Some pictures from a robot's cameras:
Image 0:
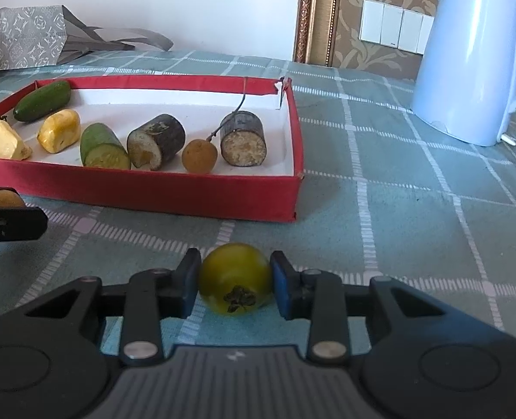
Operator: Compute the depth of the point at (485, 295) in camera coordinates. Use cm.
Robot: 16.6 centimeters
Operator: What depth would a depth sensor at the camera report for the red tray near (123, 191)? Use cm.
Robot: 18.8 centimeters
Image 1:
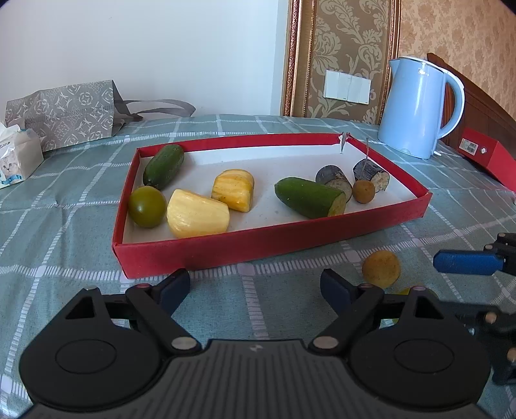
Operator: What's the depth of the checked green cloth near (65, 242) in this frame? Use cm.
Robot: 17.3 centimeters
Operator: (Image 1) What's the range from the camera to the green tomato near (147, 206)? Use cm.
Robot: 18.3 centimeters
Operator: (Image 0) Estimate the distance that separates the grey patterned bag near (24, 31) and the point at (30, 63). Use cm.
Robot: 7.4 centimeters
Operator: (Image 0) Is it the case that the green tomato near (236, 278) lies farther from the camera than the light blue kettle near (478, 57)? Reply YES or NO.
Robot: NO
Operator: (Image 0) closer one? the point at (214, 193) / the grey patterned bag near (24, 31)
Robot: the point at (214, 193)
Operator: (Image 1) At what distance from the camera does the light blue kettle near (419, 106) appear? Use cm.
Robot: 40.9 centimeters
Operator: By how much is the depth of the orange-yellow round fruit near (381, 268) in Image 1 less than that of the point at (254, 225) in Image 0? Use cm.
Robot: 5.4 centimeters
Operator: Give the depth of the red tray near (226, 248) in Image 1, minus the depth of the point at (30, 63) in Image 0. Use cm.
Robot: -28.4 centimeters
